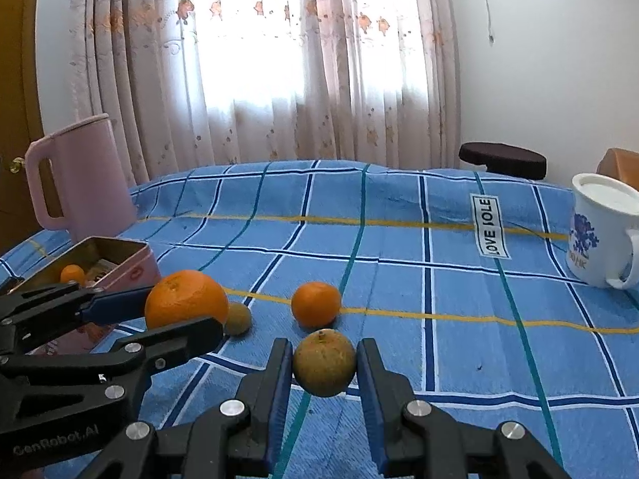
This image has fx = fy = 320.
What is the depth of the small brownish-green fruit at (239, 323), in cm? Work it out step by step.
Actual span ≈ 2.7 cm
Edges: (239, 302), (239, 337)
Span in the image = 337 - 302 = 35 px
Depth = focal length · actual span / span in the image = 320 · 2.7 / 35 = 24.7 cm
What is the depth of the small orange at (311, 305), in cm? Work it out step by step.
Actual span ≈ 3.8 cm
Edges: (290, 310), (341, 300)
Span in the image = √((341 - 290)² + (310 - 300)²) = 52 px
Depth = focal length · actual span / span in the image = 320 · 3.8 / 52 = 23.4 cm
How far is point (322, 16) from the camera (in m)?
1.123
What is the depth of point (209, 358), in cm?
21.6
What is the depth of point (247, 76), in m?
1.128
